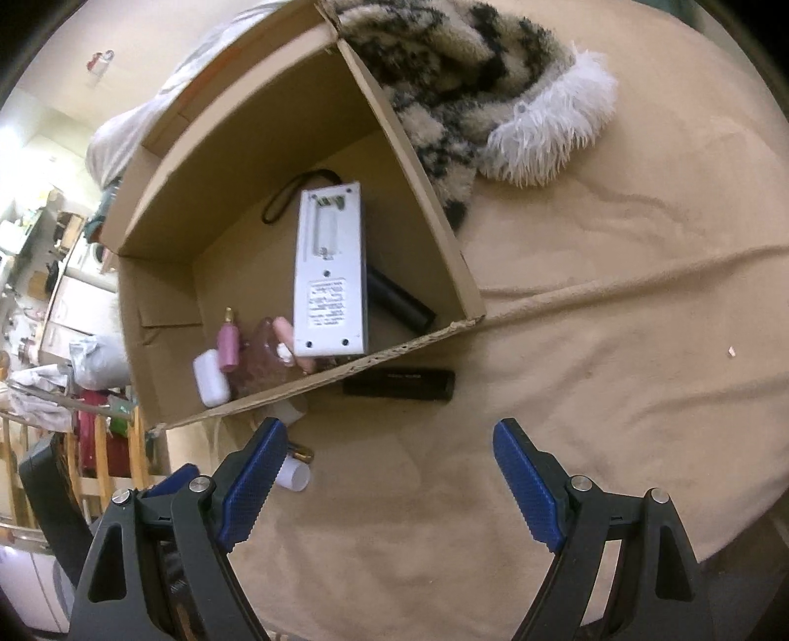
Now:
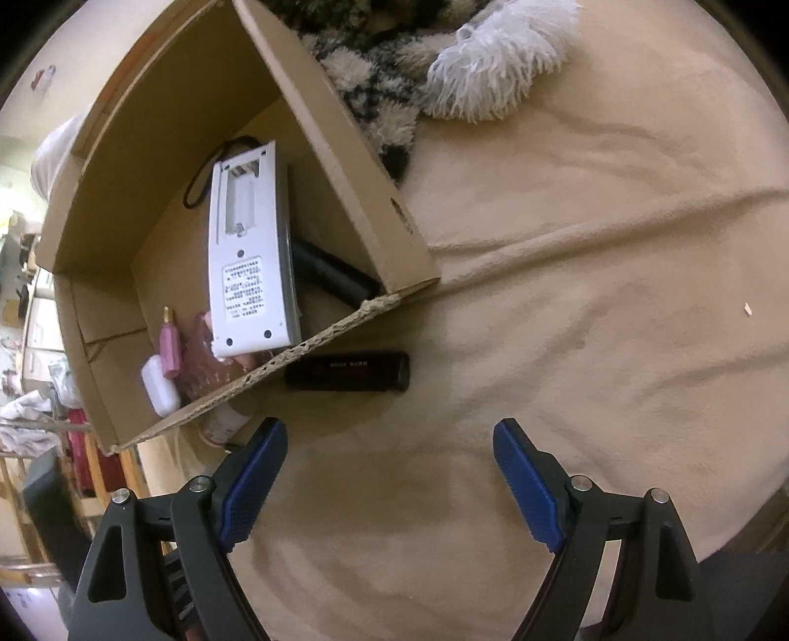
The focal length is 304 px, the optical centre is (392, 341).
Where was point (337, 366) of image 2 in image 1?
[394, 377]
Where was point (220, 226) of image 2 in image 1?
[308, 247]
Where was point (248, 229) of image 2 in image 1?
[334, 254]
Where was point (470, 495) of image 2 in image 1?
[494, 491]
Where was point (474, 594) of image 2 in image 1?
[487, 583]
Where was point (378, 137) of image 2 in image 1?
[444, 192]
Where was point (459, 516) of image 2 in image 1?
[483, 509]
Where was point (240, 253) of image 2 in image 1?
[326, 273]
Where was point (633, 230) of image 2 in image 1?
[640, 285]
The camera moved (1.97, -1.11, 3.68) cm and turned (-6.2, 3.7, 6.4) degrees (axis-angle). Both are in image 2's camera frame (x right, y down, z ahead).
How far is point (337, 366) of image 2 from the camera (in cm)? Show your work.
Same point in image 1: (394, 377)
Lens distortion: small
Corrected for the turn = (394, 377) rotated by (6.2, -3.7, -6.4) degrees = (377, 345)
Disparity in x = 377 - 337 = 40 px
Pixels from centre = 377 - 392 = -15 px
Depth = (focal length * move right - pixels from centre * move ahead) / disparity = (304 * 1.97 - (-15) * 3.68) / 40 = (598.88 - (-55.2)) / 40 = 654.08 / 40 = 16.4 cm
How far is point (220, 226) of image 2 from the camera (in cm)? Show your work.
Same point in image 1: (308, 247)
Lens distortion: too large to triangulate
Depth by eye ≈ 13.9 cm
